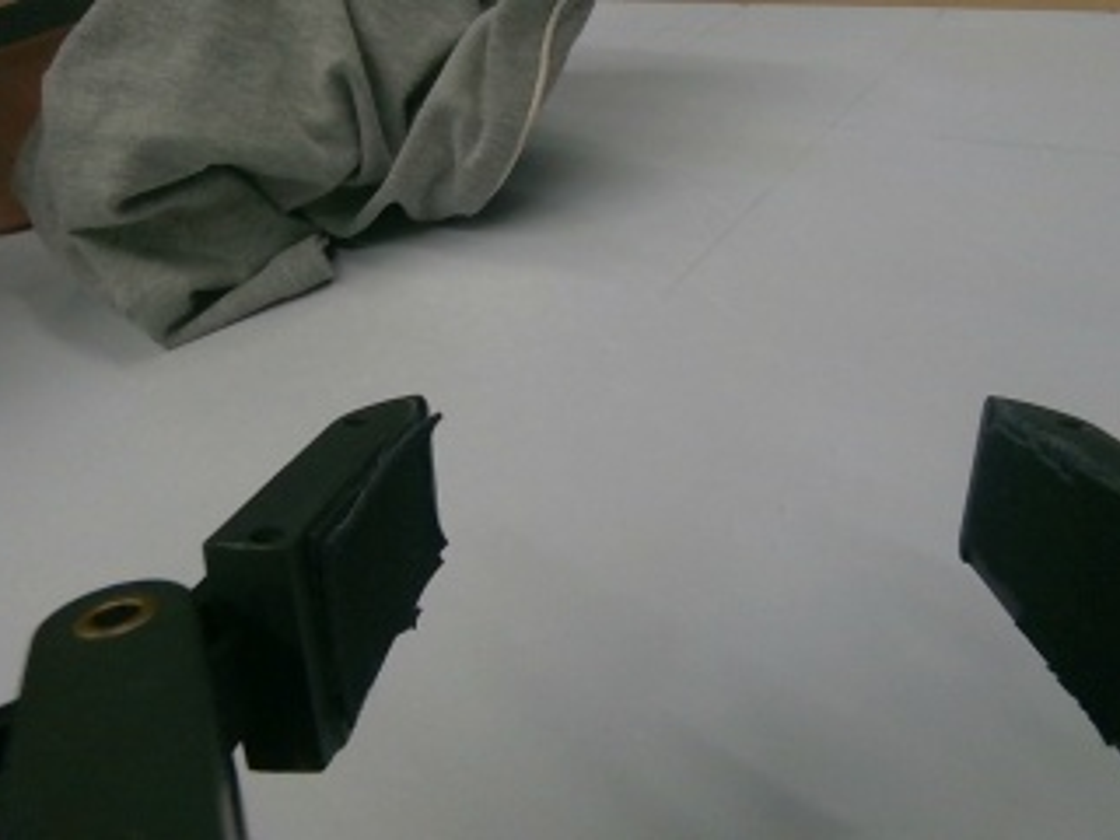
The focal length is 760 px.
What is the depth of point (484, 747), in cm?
14.4
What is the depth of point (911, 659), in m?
0.144
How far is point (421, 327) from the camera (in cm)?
25.3
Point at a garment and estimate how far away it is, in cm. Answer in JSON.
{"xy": [274, 141], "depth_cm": 25.2}
